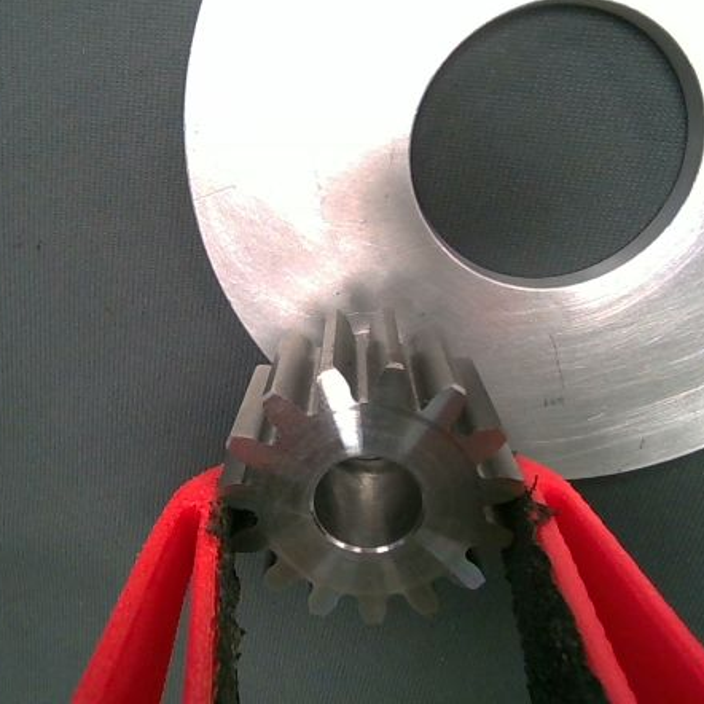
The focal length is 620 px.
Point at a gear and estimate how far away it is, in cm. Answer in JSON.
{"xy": [363, 473], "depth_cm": 8.8}
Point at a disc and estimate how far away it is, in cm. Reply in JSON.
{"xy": [324, 211], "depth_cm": 11.7}
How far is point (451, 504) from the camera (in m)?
0.081
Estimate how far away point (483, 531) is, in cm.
8.2
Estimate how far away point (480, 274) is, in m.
0.118
